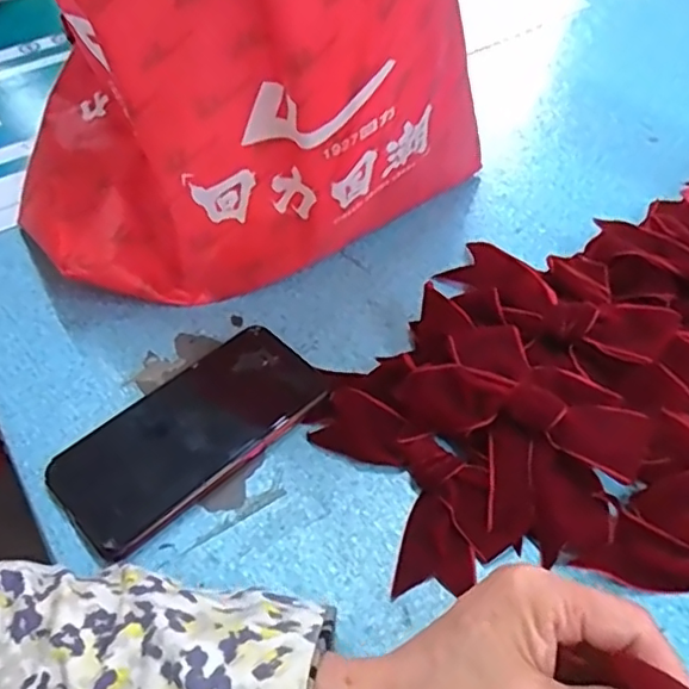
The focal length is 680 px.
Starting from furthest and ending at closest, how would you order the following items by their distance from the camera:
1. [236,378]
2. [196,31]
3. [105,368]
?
[236,378], [105,368], [196,31]

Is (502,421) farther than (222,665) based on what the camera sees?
Yes

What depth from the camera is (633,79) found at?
633 millimetres

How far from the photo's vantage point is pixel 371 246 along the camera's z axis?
1.645 ft

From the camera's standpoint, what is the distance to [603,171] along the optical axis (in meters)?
0.56

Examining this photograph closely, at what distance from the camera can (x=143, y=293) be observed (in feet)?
1.48

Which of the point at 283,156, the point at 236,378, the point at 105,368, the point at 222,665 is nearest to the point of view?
the point at 222,665

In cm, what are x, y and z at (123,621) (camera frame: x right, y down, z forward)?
(-9.0, 11.3, 27.3)

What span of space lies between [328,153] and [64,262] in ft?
0.61

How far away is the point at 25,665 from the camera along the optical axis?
263 mm

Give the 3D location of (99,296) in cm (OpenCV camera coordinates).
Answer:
(-17.1, -3.3, 47.1)

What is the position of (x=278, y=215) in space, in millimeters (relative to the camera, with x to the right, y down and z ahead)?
(-41, -79, 420)

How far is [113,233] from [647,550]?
0.35 m

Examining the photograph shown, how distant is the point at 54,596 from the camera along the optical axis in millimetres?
283

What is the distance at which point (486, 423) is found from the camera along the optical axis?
0.37 metres

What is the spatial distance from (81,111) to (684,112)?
1.630 ft

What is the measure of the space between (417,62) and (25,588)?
319 millimetres

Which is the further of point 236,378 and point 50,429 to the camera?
point 236,378

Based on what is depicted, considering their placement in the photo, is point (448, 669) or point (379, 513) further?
point (379, 513)

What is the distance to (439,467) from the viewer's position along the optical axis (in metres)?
0.37

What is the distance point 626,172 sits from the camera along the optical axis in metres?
0.56

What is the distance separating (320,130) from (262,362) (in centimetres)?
21.7

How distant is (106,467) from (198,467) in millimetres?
54
